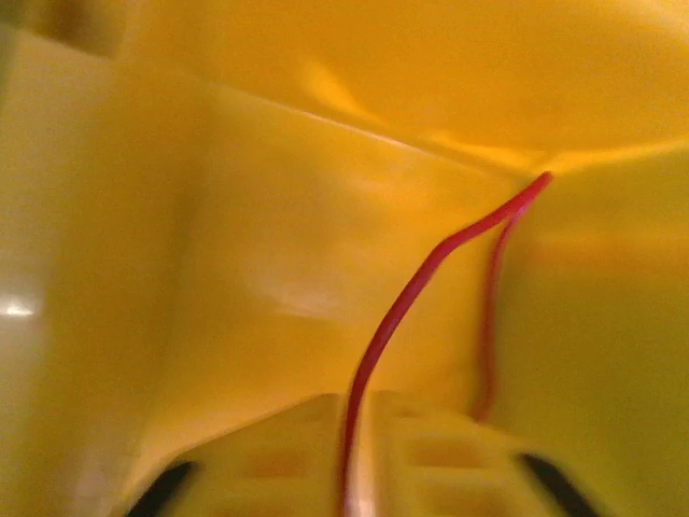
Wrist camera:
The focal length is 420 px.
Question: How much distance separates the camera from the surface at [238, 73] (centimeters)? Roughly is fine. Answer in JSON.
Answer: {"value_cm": 11}

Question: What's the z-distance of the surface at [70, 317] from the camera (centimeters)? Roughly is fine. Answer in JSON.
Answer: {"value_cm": 10}

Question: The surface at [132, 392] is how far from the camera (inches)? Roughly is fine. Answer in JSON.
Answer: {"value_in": 4}

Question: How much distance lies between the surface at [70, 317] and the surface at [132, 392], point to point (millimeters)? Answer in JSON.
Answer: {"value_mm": 25}

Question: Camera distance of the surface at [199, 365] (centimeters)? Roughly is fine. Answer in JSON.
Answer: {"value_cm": 11}

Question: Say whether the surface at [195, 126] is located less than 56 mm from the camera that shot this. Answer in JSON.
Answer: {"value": false}

